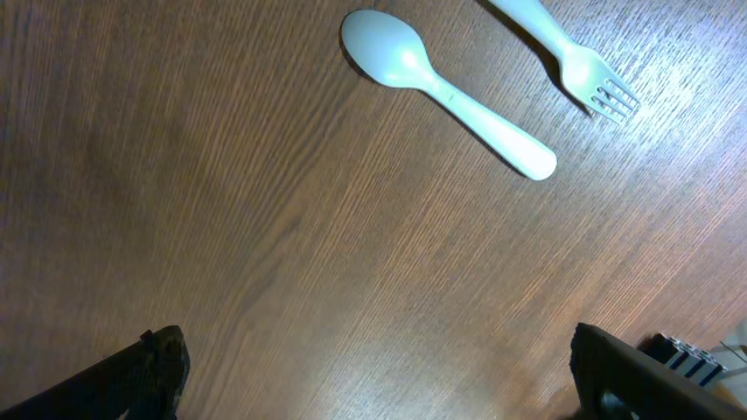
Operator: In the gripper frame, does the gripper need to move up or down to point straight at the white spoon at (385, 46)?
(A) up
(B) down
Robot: (A) up
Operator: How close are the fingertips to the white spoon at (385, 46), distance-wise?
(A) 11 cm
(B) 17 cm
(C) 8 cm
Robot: (B) 17 cm
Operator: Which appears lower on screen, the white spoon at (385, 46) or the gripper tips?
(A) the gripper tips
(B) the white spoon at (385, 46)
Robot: (A) the gripper tips
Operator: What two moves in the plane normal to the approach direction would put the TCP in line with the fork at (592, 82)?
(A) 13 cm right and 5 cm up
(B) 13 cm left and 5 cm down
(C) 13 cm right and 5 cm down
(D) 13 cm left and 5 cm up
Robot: (A) 13 cm right and 5 cm up
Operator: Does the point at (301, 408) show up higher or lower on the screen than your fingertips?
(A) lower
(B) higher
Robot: (A) lower
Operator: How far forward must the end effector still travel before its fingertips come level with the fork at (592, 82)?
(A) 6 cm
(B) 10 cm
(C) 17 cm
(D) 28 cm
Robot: (C) 17 cm
